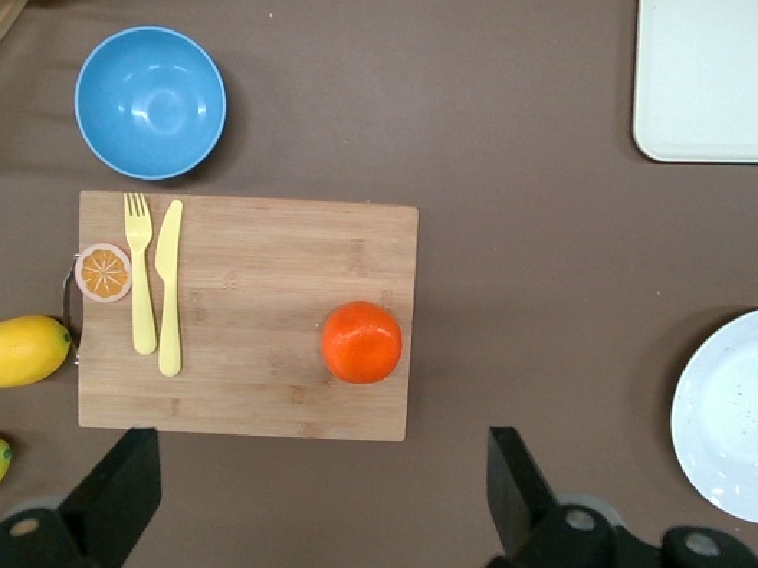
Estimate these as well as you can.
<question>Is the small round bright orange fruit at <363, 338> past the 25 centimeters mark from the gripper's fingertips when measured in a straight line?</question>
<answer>Yep</answer>
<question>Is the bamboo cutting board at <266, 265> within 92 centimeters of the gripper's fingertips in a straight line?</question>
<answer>Yep</answer>
